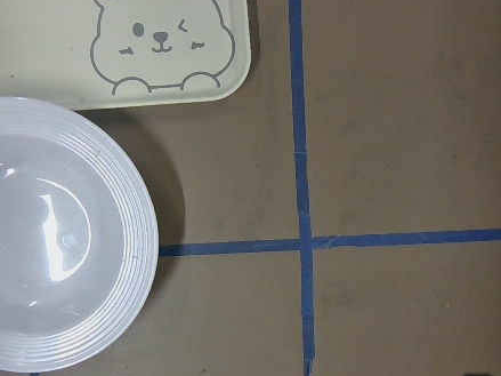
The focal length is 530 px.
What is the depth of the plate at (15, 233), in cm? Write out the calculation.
Actual size ≈ 22.3 cm
Edges: (24, 98), (24, 373)
Size in the image = 373 - 98 = 275 px
Depth = focal length * actual size / size in the image = 530 * 22.3 / 275 = 43.0 cm
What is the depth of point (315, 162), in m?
0.435
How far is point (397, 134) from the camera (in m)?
0.429
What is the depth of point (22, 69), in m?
0.429
